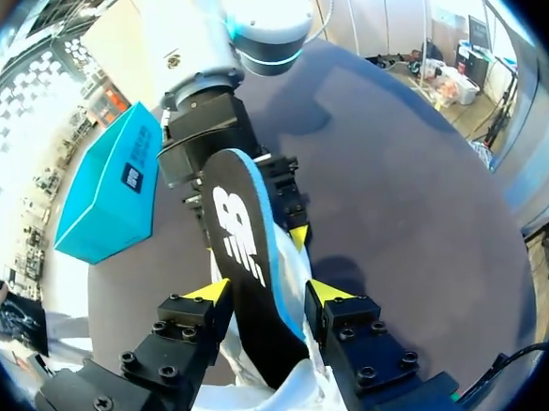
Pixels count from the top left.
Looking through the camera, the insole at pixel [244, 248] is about 0.108 m away.
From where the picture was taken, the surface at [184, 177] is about 0.124 m away.
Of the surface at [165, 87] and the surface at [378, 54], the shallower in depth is the surface at [165, 87].
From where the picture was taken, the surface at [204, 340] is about 0.065 m away.
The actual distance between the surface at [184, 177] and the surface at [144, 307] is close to 0.300 m.
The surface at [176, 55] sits 0.125 m from the camera.
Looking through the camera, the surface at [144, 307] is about 0.266 m away.
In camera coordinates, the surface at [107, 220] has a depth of 0.255 m.
